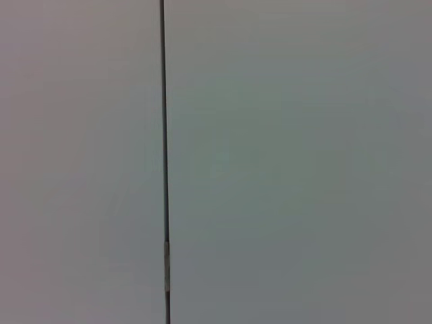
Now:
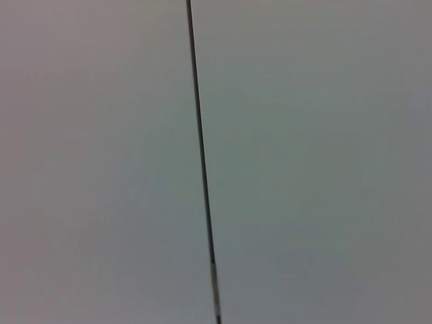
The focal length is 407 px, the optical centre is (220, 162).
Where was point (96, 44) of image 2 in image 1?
[67, 20]
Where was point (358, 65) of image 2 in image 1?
[317, 61]
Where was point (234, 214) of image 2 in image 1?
[191, 195]
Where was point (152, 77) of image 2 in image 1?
[120, 56]
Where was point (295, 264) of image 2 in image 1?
[245, 246]
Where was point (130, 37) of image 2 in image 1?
[101, 15]
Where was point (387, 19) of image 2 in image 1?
[347, 19]
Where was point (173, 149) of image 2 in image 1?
[136, 128]
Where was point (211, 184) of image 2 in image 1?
[170, 165]
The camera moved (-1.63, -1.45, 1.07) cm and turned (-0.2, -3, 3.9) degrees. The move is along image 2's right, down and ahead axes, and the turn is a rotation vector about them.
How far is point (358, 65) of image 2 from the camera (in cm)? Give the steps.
In image 1: (317, 61)
Lens distortion: small
With the camera's turn undone = (317, 61) rotated by (0.2, 3, -3.9) degrees = (333, 51)
Disparity in x = 333 - 358 = -25 px
Pixels from centre = 333 - 220 = 113 px
Depth = (focal length · move right - pixels from centre · move ahead) / disparity = (407 · (-1.63) - 113 · 1.07) / (-25) = (-663.41 - 120.91) / (-25) = -784.32 / (-25) = 31.4 cm
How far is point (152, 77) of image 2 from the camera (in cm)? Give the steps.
In image 1: (120, 56)
Lens distortion: small
With the camera's turn undone = (120, 56) rotated by (0.2, 3, -3.9) degrees = (135, 62)
Disparity in x = 135 - 152 = -17 px
Pixels from centre = 135 - 220 = -85 px
Depth = (focal length · move right - pixels from centre · move ahead) / disparity = (407 · (-1.63) - (-85) · 1.07) / (-17) = (-663.41 - (-90.95)) / (-17) = -572.46 / (-17) = 33.7 cm
